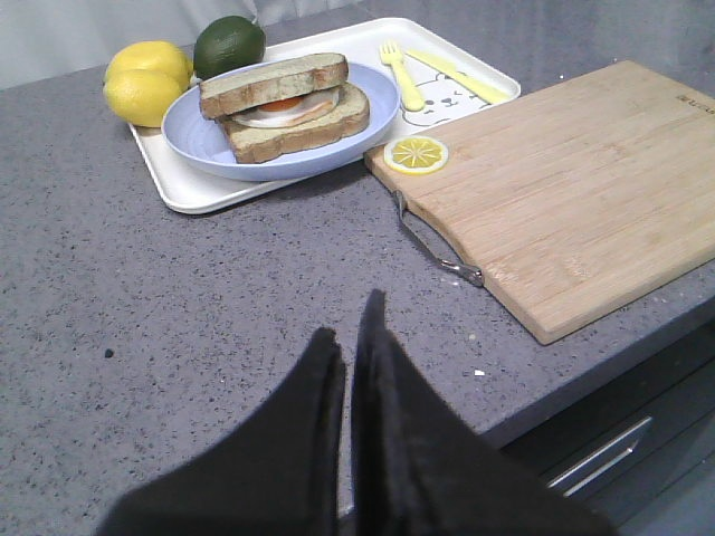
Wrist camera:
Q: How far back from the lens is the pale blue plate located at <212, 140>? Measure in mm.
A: Approximately 530 mm
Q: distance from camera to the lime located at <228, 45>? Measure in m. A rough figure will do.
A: Approximately 0.59 m
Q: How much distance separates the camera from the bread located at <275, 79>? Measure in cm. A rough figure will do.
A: Approximately 47 cm
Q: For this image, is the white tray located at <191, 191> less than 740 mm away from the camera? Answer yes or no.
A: Yes
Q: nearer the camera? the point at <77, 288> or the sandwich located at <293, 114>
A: The point at <77, 288>
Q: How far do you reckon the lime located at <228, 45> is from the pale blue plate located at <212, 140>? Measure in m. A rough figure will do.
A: Approximately 0.13 m
